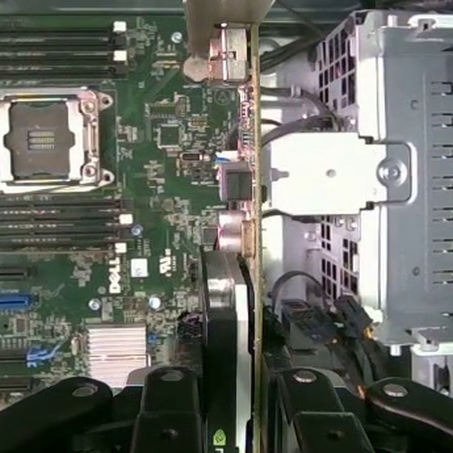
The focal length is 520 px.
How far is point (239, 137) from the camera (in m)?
0.385
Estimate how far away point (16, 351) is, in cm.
37.5
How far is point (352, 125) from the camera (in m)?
0.316
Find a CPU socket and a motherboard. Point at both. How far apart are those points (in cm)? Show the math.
CPU socket: pixel (40, 130), depth ~ 37.2 cm
Motherboard: pixel (28, 202), depth ~ 37.2 cm
Offset across the image ~ 5.3 cm
Depth offset = 37.2 - 37.2 = 0.0 cm
Total distance = sqrt(offset across the image**2 + depth offset**2) = sqrt(5.3**2 + 0.0**2) = 5.3 cm
